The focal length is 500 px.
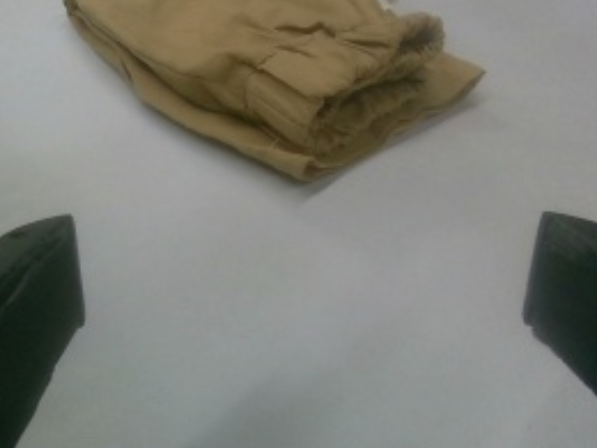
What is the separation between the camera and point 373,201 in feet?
0.69

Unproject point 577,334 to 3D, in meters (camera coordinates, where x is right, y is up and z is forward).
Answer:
(0.045, -0.018, 0.085)

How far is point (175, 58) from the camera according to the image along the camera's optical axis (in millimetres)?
226

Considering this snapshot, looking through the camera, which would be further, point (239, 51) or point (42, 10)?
point (42, 10)

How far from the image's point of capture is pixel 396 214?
0.20 meters

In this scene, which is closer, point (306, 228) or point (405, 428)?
point (405, 428)

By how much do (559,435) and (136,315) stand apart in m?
0.13

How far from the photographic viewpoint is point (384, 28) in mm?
221

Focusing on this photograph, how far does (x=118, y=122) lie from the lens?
0.780ft

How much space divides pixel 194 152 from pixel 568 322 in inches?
6.82

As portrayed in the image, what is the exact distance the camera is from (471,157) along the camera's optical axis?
233 millimetres

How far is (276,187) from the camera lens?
0.696 feet

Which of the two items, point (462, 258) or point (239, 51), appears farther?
point (239, 51)

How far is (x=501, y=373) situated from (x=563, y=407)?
18mm

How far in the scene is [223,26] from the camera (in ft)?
0.87

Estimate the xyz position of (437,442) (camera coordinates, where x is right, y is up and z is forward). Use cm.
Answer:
(3.8, -6.0, 14.4)

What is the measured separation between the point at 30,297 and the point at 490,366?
137 millimetres

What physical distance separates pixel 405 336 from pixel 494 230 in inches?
2.53

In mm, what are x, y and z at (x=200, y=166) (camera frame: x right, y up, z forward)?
(-44, 26, 218)

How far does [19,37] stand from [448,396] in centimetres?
31.1

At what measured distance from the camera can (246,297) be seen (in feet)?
0.57

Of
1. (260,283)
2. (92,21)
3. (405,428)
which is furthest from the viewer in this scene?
(92,21)

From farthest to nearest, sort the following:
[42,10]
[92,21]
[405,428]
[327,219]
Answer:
[42,10]
[92,21]
[327,219]
[405,428]
